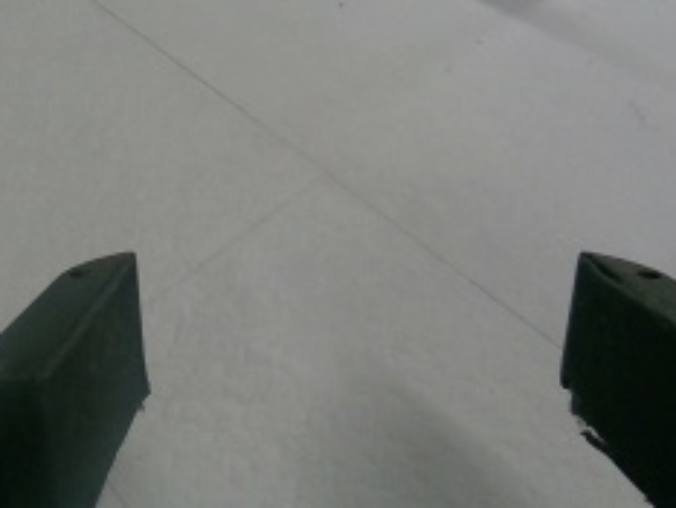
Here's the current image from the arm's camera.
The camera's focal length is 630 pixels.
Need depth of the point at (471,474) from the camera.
13.2 cm.

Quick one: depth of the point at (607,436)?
9.1 cm or so.

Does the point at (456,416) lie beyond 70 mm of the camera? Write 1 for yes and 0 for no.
1

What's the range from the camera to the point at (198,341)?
That's 14.7 cm.

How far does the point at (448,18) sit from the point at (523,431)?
~14.9 cm

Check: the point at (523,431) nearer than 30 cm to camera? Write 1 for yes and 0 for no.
1

